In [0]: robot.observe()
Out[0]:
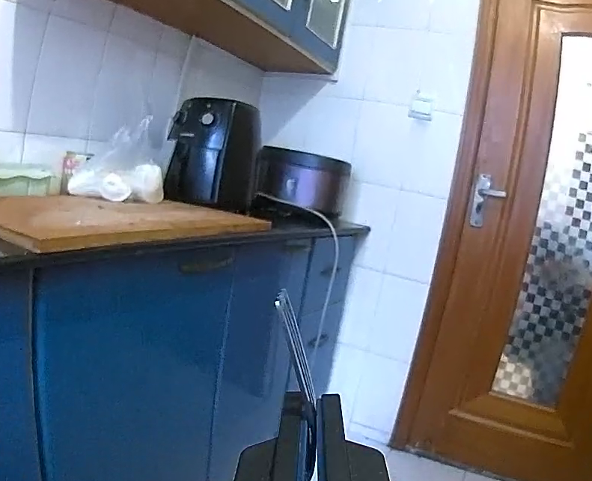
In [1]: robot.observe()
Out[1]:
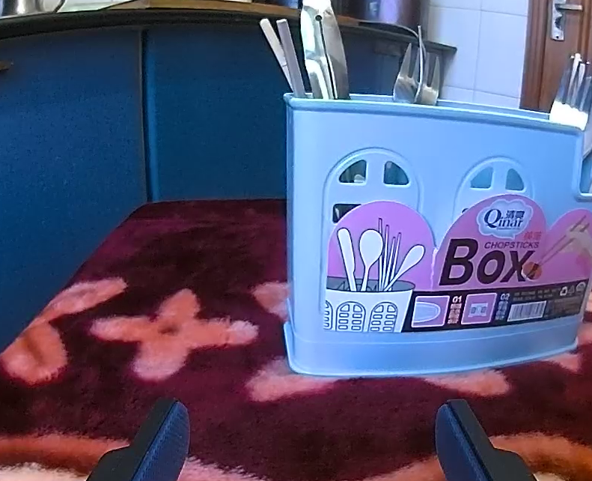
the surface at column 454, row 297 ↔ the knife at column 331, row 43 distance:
0.15 m
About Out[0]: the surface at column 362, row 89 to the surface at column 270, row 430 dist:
1.19 m
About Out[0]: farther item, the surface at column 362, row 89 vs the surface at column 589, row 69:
the surface at column 362, row 89
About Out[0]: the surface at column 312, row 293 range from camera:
1.34 m
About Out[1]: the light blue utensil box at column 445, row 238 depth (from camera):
0.21 m
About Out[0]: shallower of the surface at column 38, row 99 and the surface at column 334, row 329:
the surface at column 38, row 99
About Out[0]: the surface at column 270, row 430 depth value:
1.29 m
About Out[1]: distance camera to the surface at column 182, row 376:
0.23 m
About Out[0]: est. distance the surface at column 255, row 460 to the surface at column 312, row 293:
1.25 m
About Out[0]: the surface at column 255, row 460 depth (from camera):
0.09 m
